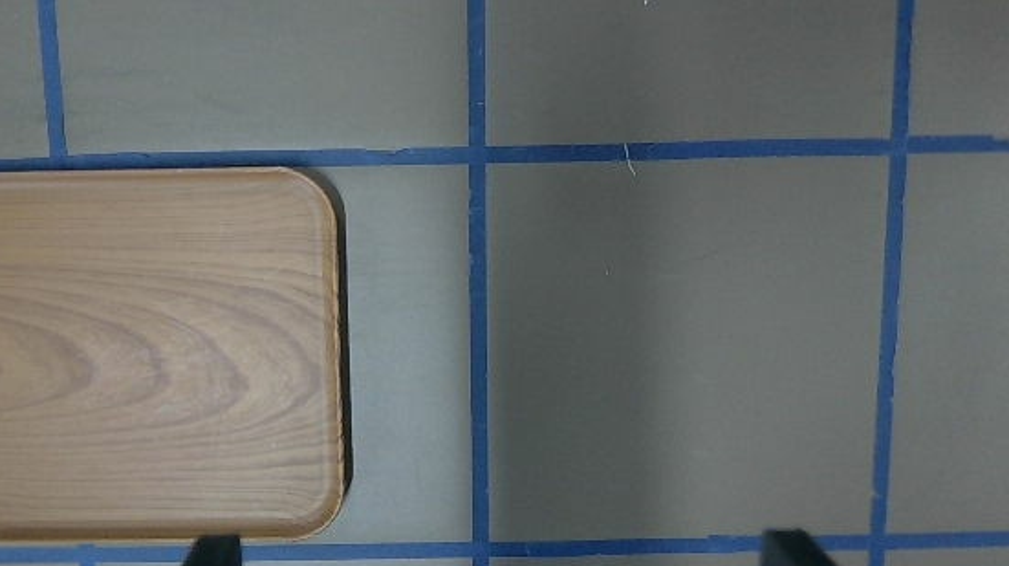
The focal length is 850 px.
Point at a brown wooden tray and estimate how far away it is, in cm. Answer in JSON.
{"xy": [85, 356], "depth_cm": 50.5}
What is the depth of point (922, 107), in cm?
48.4
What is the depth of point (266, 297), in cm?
49.9
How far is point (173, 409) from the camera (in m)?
0.508
